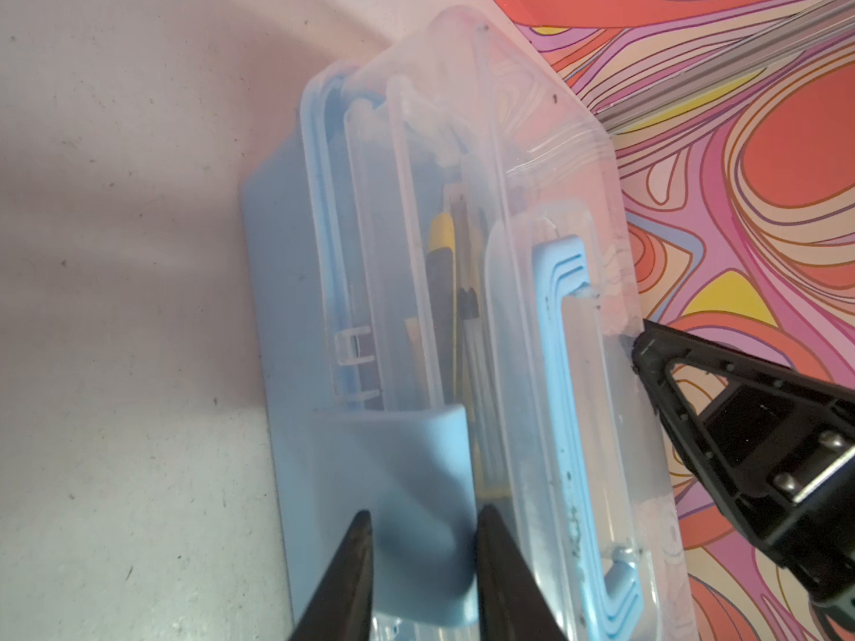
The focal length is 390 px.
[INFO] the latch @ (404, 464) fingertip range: 2.0 cm
